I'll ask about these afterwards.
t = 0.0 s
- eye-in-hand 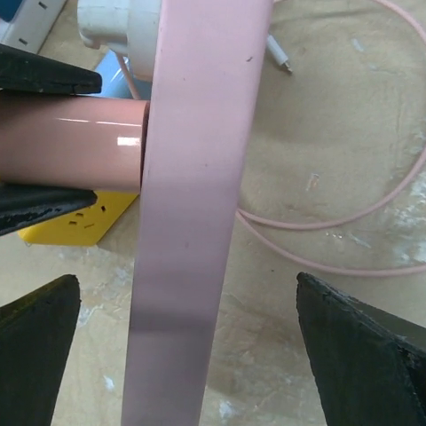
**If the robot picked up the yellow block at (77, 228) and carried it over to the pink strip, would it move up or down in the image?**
Up

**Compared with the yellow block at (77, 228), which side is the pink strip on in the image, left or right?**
Right

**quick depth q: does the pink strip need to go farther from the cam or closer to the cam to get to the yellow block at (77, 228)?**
Farther

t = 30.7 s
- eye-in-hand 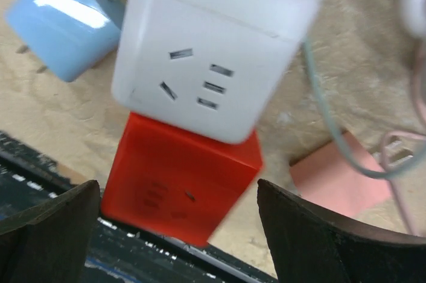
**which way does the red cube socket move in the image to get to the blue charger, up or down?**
Up

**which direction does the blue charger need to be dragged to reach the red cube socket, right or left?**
Right

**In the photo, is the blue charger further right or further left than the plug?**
Left

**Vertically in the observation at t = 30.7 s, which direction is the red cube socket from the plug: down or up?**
Down

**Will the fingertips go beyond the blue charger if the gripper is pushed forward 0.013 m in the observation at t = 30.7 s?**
No

